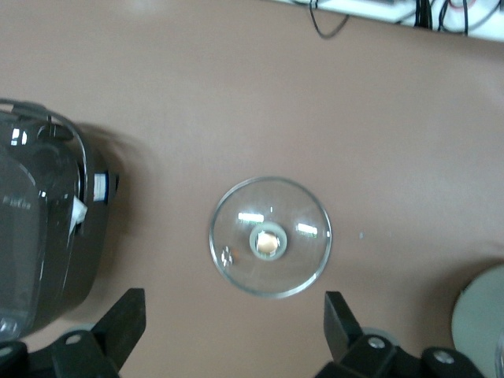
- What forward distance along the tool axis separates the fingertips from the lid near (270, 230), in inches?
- 16.8 in
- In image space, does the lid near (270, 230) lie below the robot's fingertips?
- no
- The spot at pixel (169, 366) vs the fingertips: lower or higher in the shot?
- lower
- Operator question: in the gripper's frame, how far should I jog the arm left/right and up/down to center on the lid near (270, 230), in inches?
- 1.6 in right, then 1.9 in down
